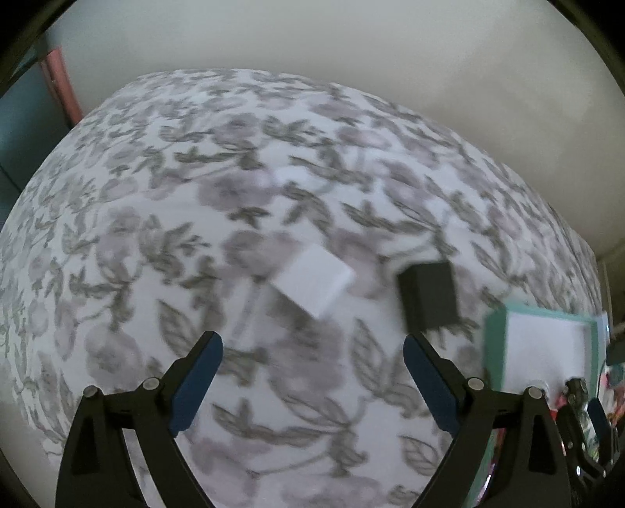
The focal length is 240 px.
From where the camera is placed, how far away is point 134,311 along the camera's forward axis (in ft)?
0.51

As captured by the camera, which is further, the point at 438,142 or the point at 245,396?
the point at 438,142

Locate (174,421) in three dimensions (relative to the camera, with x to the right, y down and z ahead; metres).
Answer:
(-0.044, 0.050, 0.057)

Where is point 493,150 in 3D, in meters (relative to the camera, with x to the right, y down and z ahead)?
(0.332, -0.215, 0.304)

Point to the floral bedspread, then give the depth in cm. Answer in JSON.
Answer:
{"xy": [195, 195], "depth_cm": 19.5}

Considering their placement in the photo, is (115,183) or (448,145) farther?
(448,145)

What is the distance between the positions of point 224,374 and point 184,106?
370mm

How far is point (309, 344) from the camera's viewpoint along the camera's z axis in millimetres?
160

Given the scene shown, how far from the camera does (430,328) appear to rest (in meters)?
0.15

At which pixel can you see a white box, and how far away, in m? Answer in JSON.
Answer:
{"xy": [315, 285], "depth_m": 0.151}

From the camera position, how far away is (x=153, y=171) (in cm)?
21.3

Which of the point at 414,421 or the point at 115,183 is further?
the point at 115,183

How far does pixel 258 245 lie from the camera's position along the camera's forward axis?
7.32 inches

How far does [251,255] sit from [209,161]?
4.96 inches

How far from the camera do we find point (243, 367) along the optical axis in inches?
5.89

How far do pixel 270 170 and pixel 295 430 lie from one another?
0.702 feet

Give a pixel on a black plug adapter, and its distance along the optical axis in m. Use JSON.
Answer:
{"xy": [430, 297], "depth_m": 0.152}

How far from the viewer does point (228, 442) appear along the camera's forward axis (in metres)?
0.13

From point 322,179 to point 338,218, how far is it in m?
0.05

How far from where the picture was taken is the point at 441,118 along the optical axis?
31.0cm
